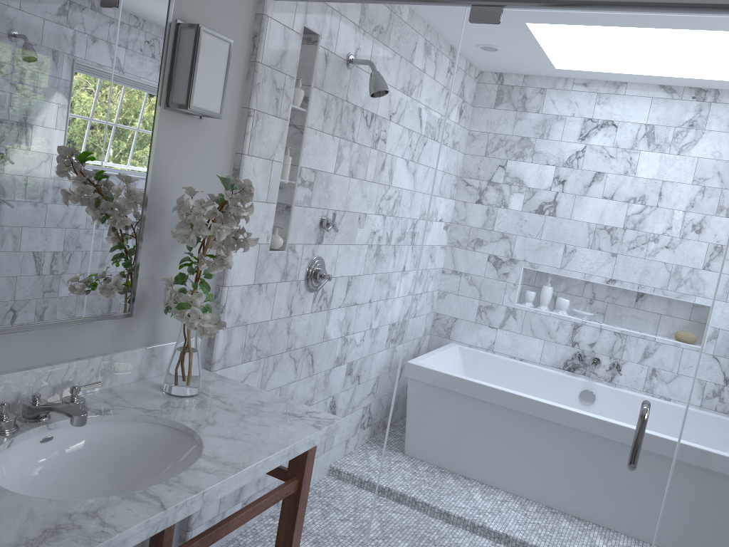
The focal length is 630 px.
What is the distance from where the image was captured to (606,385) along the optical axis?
5341 mm

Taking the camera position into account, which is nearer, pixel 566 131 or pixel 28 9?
pixel 28 9

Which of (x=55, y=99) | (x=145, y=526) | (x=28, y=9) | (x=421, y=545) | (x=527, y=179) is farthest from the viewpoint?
(x=527, y=179)

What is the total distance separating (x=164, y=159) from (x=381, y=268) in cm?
375

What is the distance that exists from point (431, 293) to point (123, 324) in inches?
173

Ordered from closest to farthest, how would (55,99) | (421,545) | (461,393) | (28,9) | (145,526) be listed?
(145,526), (28,9), (55,99), (421,545), (461,393)

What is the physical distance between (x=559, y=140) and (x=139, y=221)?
212 inches

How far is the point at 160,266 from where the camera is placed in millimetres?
2057

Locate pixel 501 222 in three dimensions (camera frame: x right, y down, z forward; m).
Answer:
(1.36, -0.51, 6.29)

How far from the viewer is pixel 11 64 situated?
146 centimetres

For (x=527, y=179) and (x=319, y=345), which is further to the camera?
(x=527, y=179)

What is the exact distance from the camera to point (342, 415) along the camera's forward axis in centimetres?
508

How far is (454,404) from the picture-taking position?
16.4ft

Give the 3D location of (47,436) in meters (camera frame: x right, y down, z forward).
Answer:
(-0.82, 0.42, 1.64)

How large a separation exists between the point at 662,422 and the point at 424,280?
2.35 m

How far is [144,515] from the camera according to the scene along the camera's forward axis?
4.24 feet

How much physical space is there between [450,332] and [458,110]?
241 cm

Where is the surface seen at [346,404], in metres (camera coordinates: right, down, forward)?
(-0.15, 1.06, 5.12)

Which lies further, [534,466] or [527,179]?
[527,179]

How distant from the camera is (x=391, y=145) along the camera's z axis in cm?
602

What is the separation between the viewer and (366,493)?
15.4 ft

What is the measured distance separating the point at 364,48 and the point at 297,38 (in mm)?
648

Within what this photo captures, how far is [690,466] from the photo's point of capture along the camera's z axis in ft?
14.5
